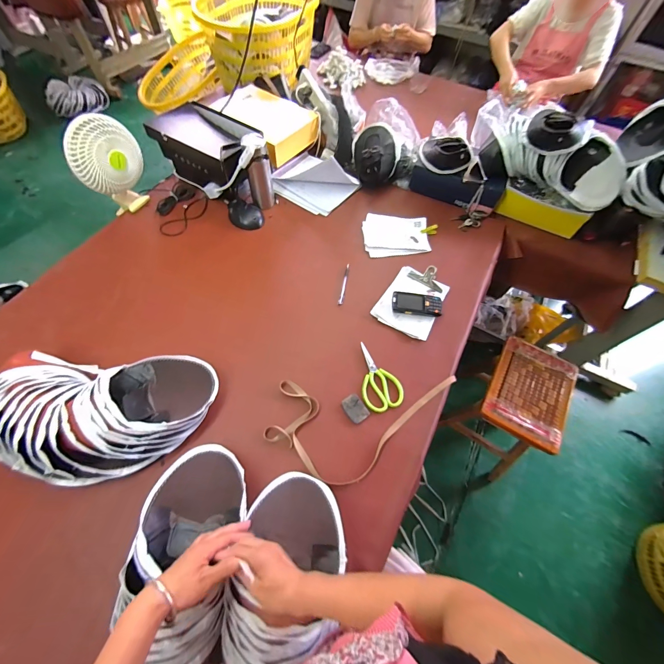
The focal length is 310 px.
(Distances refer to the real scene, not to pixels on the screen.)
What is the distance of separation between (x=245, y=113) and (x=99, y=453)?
46.94 inches

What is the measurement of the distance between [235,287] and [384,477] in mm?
648

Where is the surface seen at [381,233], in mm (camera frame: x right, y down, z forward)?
(175, -345, 1074)

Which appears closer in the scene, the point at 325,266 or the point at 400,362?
the point at 400,362

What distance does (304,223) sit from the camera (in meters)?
1.103

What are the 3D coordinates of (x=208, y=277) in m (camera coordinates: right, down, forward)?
(-0.363, -0.159, 0.899)

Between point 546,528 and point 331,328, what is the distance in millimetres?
1352

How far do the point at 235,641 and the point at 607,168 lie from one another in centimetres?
155.6

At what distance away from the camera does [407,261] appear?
1.002 m

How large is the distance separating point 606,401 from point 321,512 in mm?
1769

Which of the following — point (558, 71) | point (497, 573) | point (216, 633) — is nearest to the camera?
point (216, 633)

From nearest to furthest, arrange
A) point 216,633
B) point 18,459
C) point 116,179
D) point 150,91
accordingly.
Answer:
point 216,633 < point 18,459 < point 116,179 < point 150,91

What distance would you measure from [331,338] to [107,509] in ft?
2.119

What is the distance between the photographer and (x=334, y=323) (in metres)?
0.891

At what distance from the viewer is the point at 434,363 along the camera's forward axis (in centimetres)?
83.2

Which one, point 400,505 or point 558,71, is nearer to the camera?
point 400,505

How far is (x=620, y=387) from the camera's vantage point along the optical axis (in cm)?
160.8

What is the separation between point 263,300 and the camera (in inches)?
35.56

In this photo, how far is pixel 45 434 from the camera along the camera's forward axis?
60.7 cm

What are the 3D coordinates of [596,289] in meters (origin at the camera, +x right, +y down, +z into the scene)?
(0.996, -0.161, 1.149)

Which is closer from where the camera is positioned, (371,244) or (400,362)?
(400,362)

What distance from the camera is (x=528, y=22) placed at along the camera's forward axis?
1.530 metres

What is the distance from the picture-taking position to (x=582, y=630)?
1289 millimetres
